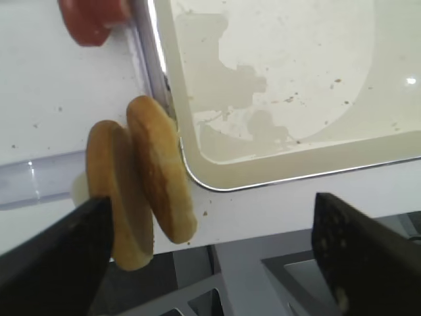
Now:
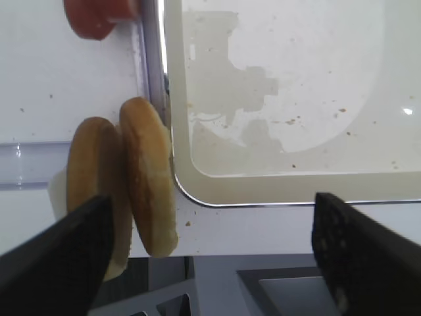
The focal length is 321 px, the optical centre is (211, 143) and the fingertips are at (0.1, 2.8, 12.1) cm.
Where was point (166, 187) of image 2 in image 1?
[179, 172]
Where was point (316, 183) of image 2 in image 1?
[321, 155]
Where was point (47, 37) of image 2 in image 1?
[49, 52]
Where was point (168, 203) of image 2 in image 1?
[182, 187]
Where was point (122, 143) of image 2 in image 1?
[131, 142]
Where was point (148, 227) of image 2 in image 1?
[167, 214]
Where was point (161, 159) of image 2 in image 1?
[171, 147]
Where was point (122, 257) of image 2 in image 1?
[147, 248]
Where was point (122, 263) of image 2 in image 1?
[148, 252]
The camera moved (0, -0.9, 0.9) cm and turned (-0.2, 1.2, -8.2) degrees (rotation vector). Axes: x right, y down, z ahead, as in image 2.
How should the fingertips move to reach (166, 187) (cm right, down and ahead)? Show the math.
Match in image 1: (179, 172)
Lens distortion: small
With the camera's turn undone = (179, 172) rotated by (0.2, -1.2, 8.2) degrees = (168, 166)
Shift in y = 166 − 187 = -21 px
Pixels from centre = 166 − 143 = 23 px
Depth = (focal length × move down − pixels from centre × move ahead) ÷ shift = (321 × (-0.9) − 23 × 0.9) ÷ (-21) = (-288.9 − 20.7) ÷ (-21) = -309.6 ÷ (-21) = 14.7 cm
Right of the camera = (x − centre x) × depth ÷ focal length = (166 − 211) × 14.7 ÷ 321 = -2.1 cm
Down from the camera = (y − centre y) × depth ÷ focal length = (187 − 143) × 14.7 ÷ 321 = 2.0 cm
Offset = (right, down, depth) − fingertips = (-2.1, 2.0, 14.7) − (0.1, 2.8, 12.1) = (-2.2, -0.8, 2.6) cm
Is that point where the fingertips would close? no
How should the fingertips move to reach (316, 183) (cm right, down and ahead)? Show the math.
Match in image 1: (321, 155)
Lens distortion: small
With the camera's turn undone = (321, 155) rotated by (0.2, -1.2, 8.2) degrees = (311, 169)
Shift in y = 169 − 183 = -14 px
Pixels from centre = 169 − 143 = 26 px
Depth = (focal length × move down − pixels from centre × move ahead) ÷ shift = (321 × (-0.9) − 26 × 0.9) ÷ (-14) = (-288.9 − 23.4) ÷ (-14) = -312.3 ÷ (-14) = 22.3 cm
Right of the camera = (x − centre x) × depth ÷ focal length = (316 − 211) × 22.3 ÷ 321 = 7.3 cm
Down from the camera = (y − centre y) × depth ÷ focal length = (183 − 143) × 22.3 ÷ 321 = 2.8 cm
Offset = (right, down, depth) − fingertips = (7.3, 2.8, 22.3) − (0.1, 2.8, 12.1) = (7.2, 0.0, 10.2) cm
Is that point where the fingertips would close? no
